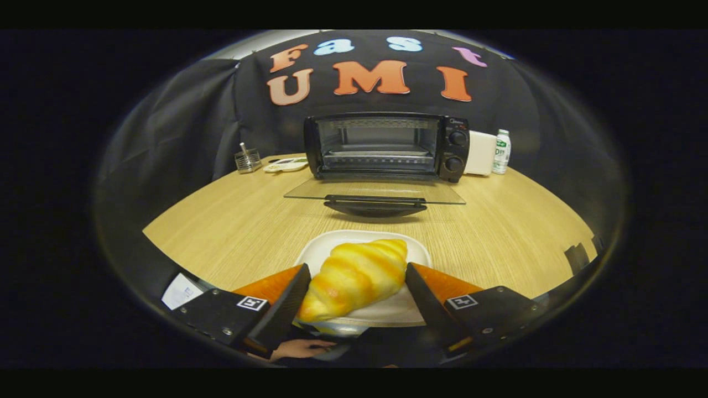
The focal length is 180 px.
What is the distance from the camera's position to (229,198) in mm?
396

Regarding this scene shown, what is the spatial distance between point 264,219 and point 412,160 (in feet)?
1.140

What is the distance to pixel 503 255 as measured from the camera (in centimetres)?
18.8

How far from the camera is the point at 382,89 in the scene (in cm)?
65.0

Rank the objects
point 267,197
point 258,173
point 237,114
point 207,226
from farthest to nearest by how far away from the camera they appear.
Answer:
point 237,114 → point 258,173 → point 267,197 → point 207,226

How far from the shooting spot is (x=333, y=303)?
10.9 centimetres

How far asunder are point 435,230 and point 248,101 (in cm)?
117.8

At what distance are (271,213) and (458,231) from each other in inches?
13.16

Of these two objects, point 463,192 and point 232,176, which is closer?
point 463,192

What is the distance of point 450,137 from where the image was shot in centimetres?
29.9

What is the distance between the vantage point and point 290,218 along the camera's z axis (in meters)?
0.301

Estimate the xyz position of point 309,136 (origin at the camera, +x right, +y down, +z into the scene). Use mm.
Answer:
(-103, -168, 342)

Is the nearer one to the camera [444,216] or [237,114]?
[444,216]

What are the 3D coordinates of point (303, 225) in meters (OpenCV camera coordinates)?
(-0.089, 0.035, 0.283)

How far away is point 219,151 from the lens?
764 millimetres

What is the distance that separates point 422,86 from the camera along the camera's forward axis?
60.2 cm

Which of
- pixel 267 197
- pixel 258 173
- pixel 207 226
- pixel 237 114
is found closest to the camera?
pixel 207 226

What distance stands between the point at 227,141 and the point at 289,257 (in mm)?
1024

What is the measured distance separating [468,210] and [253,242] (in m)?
0.376

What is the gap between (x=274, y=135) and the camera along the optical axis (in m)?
0.902

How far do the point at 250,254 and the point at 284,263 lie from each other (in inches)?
2.47

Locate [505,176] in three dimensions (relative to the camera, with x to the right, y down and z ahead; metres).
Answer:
(0.459, -0.109, 0.421)

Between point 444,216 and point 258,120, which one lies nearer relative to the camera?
point 444,216
